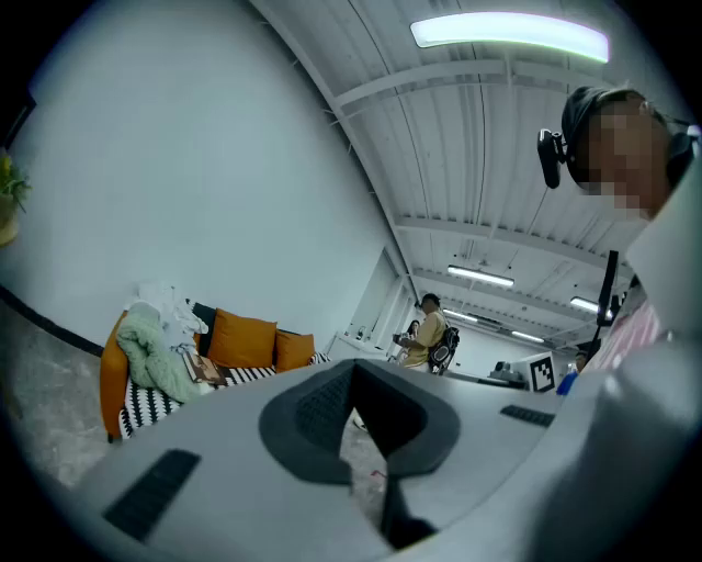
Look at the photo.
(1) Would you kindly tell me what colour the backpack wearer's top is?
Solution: The top is yellowish.
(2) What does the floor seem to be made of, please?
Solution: Possibly concrete
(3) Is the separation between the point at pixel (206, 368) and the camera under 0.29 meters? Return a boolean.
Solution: false
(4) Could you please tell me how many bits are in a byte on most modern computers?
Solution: Eight bits
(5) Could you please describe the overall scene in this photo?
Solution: This is a wide fisheye view of a large indoor room with pale walls and long ceiling lights, with parts of a gripper in the foreground. A sofa with cushions and crumpled fabric stands by the wall on the left. One person wearing a cap with a device on it is close by on the right, and another person with a backpack stands further back.
